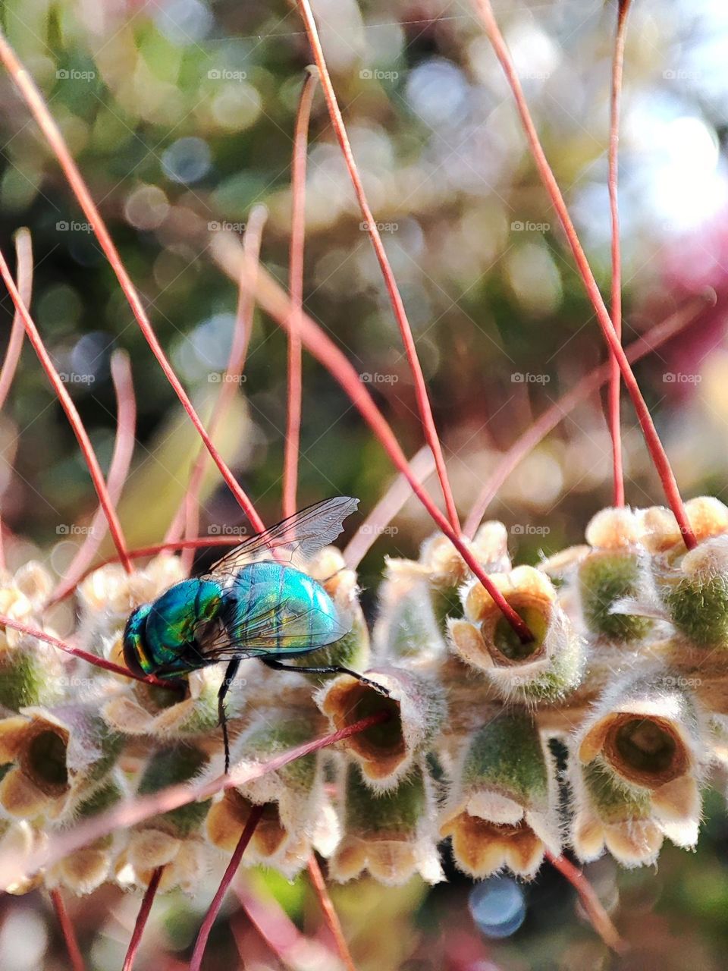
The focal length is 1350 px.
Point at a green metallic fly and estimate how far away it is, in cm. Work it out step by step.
Position in the image: (246, 609)
Opposite edges: (135, 673), (356, 506)
Apparent size = √((356 − 135)² + (673 − 506)²) = 277 px
Actual size ≈ 1.3 cm
Distance from the camera = focal length × actual size ÷ apparent size = 1350 × 1.3 ÷ 277 = 6.3 cm
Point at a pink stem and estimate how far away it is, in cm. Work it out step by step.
Position in the image: (298, 294)
Opposite edges: (287, 516), (309, 69)
Apparent size = √((309 − 287)² + (516 − 69)²) = 448 px
Actual size ≈ 2.2 cm
Distance from the camera = focal length × actual size ÷ apparent size = 1350 × 2.2 ÷ 448 = 6.6 cm
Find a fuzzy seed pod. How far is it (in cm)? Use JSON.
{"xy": [274, 793], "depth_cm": 5.5}
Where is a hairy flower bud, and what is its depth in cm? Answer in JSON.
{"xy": [502, 800], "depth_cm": 5.4}
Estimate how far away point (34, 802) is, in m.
0.057
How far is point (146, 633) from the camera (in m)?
0.058
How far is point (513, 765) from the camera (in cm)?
5.5
